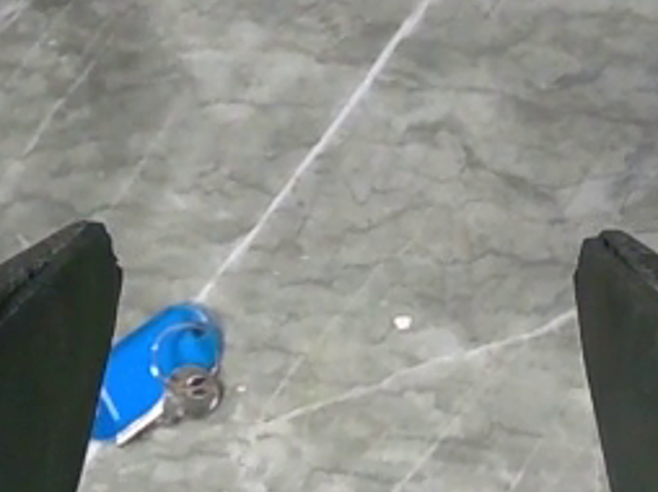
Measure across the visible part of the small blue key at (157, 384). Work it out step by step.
True span ≈ 2.8 cm
Edge pixels: (137, 326), (170, 422)
Apparent span = √((170 − 137)² + (422 − 326)²) = 102 px
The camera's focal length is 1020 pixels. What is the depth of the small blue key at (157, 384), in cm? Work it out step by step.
Depth = focal length × true span / apparent span = 1020 × 2.8 / 102 = 28.0 cm
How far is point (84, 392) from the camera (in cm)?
13.6
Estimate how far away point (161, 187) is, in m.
0.29
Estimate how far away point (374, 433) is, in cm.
26.6
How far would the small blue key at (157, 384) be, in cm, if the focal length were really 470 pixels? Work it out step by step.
Depth = focal length × true span / apparent span = 470 × 2.8 / 102 = 12.9 cm
